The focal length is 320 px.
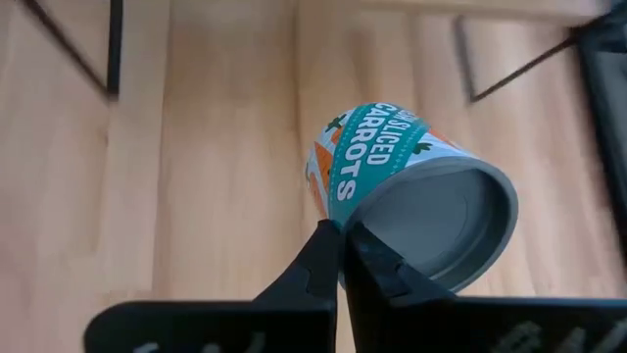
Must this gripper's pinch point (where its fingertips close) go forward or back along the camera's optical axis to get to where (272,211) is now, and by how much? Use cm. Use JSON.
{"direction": "forward", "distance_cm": 20.0}

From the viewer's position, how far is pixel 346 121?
12.7 cm

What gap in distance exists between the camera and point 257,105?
1.076 feet

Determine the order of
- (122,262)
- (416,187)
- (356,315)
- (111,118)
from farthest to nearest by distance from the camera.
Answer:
1. (111,118)
2. (122,262)
3. (416,187)
4. (356,315)

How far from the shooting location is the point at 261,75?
33.6 centimetres

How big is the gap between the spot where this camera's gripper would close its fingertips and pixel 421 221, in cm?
3.4

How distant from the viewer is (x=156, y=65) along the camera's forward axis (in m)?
0.32

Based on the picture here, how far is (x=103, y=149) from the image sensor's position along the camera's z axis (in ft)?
0.95

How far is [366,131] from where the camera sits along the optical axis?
0.374 ft

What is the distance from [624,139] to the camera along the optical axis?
0.40 metres

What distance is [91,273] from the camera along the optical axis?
0.876ft

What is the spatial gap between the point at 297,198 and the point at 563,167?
0.34 meters

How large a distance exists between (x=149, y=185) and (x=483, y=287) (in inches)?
13.94

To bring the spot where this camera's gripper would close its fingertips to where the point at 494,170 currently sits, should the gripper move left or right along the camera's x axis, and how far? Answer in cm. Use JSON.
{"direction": "right", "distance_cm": 5.0}

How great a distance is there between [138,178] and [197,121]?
0.252 feet

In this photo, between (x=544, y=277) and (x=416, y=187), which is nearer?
(x=416, y=187)

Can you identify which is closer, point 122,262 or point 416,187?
point 416,187

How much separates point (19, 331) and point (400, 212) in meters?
0.31

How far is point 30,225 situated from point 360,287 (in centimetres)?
31.3

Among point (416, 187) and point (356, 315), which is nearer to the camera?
point (356, 315)

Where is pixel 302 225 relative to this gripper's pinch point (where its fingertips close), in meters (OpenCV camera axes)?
(-0.020, 0.027, 0.203)

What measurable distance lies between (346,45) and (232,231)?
0.24m

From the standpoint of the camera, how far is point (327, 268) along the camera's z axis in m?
0.07

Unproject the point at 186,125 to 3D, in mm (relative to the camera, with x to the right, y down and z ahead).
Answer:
(-122, -53, 309)

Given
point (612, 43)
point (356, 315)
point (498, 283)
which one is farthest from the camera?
point (612, 43)

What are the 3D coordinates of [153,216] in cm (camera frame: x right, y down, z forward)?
(-14.3, 3.4, 28.6)

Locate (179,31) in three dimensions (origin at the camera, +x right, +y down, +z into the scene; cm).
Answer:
(-13.7, -15.2, 32.7)
